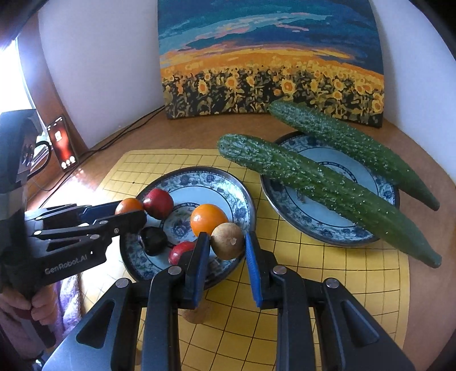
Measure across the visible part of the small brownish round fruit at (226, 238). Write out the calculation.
Physical span ≈ 2.5 cm
Opposite edges: (221, 223), (233, 258)
Span in pixels = √((233 − 221)² + (258 − 223)²) = 37 px
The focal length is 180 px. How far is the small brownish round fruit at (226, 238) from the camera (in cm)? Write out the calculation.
Depth = focal length × physical span ÷ span in pixels = 180 × 2.5 ÷ 37 = 12.2 cm
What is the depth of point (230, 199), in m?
0.18
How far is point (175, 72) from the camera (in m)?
0.31
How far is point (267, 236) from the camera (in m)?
0.16
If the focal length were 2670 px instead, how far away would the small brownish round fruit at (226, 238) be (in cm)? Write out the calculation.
Depth = focal length × physical span ÷ span in pixels = 2670 × 2.5 ÷ 37 = 180.4 cm
